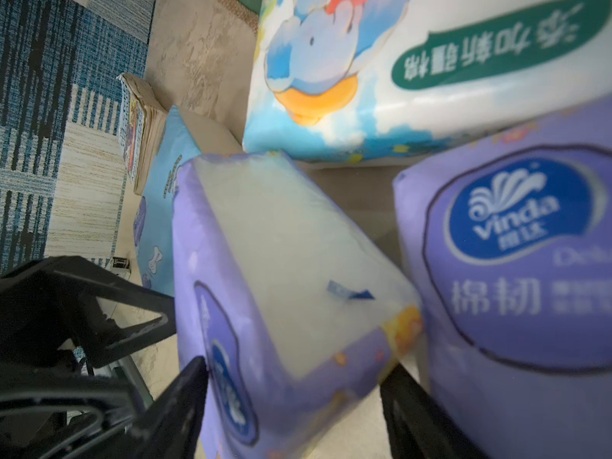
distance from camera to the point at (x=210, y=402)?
Somewhere near 9.0 centimetres.
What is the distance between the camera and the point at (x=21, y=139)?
44.6 centimetres from the camera.
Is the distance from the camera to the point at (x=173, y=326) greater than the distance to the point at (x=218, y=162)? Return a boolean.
True
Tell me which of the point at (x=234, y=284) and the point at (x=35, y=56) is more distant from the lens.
The point at (x=35, y=56), it's more distant.
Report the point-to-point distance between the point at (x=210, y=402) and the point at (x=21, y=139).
Estimated: 63.9 centimetres.
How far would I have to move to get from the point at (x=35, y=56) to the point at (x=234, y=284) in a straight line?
Approximately 67.3 centimetres.
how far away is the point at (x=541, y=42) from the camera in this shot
About 6.4 centimetres from the camera.
